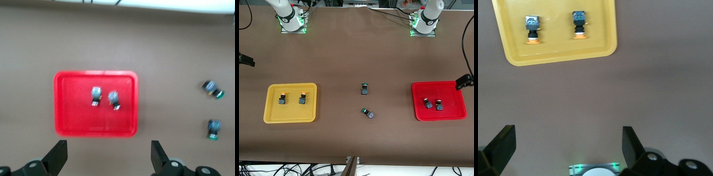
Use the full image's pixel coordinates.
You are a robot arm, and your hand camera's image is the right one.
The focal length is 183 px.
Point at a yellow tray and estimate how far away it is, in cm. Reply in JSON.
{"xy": [558, 59], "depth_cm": 55.6}
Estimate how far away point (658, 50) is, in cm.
56.8
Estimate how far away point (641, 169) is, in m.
0.09
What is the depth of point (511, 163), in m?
0.69
